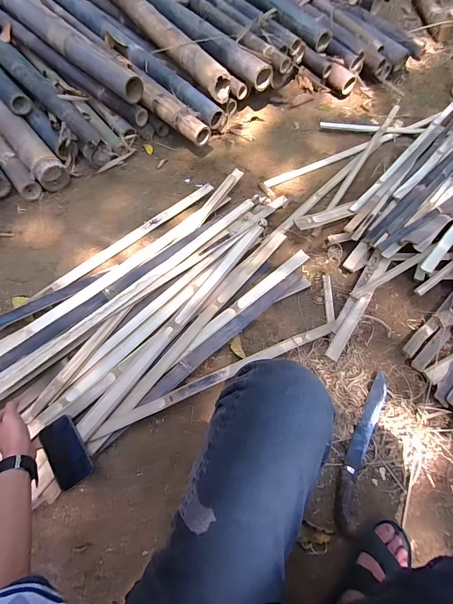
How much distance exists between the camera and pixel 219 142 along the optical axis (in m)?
1.232

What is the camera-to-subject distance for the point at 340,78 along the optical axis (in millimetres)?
1309

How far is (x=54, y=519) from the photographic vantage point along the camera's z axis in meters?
0.706

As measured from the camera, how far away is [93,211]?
1068 millimetres

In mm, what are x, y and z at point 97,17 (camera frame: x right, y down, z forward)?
(-556, -1227, 1375)

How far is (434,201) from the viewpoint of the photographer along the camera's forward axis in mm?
1035

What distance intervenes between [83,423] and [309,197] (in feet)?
3.185

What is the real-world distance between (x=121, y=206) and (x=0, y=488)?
2.759 feet

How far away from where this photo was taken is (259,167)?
1189 mm

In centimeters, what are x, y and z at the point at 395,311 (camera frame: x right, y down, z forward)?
(48.2, 2.5, 92.0)

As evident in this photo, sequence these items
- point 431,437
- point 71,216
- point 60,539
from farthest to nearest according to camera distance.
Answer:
point 71,216
point 431,437
point 60,539

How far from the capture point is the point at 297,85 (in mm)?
1364

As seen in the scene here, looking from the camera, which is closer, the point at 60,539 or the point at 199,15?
the point at 60,539

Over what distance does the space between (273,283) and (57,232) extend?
0.702 m

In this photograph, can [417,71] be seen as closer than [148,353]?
No

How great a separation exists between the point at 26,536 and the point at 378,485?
2.252 ft

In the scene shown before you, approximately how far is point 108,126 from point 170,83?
285 mm

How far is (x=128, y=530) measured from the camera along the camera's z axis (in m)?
0.716

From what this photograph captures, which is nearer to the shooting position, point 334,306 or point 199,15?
point 334,306

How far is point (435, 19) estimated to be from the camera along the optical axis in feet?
5.594

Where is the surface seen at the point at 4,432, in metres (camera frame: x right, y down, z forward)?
(-0.383, 0.224, 0.563)

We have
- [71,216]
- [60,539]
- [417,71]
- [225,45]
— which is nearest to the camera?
[60,539]

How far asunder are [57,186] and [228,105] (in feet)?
2.305
